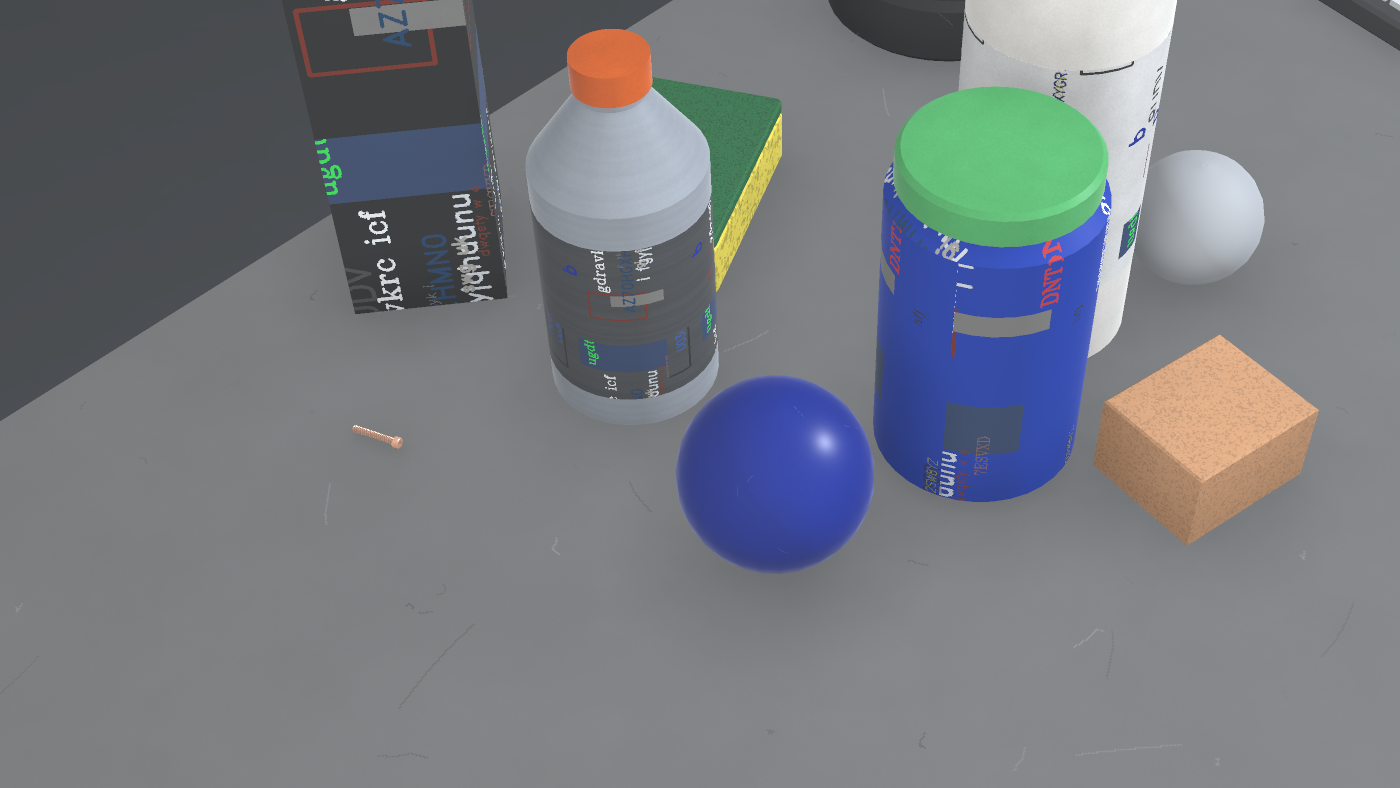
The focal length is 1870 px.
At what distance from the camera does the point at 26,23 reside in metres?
2.253

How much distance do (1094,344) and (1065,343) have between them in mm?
111

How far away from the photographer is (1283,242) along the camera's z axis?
81.9 centimetres

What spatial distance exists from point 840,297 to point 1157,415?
161mm

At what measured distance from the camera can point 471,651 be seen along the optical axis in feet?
2.238

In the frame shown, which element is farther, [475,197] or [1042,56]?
[475,197]

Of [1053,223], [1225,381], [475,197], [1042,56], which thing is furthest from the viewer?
[475,197]

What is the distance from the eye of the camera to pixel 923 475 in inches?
28.13

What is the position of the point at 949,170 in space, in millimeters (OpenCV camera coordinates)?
(85, -76, 634)

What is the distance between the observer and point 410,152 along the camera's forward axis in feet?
2.459

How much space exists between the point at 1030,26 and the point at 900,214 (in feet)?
0.271

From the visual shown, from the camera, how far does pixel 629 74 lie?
0.659 m

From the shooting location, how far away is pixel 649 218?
682mm

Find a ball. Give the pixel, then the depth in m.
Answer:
(1198, 217), 0.762 m

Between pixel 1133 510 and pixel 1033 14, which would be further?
pixel 1133 510

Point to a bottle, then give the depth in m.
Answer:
(624,239), 0.686 m

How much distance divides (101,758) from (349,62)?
272mm

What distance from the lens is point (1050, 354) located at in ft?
2.179

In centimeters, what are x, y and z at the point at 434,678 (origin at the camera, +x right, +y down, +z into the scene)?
(-9.6, 10.3, 67.4)
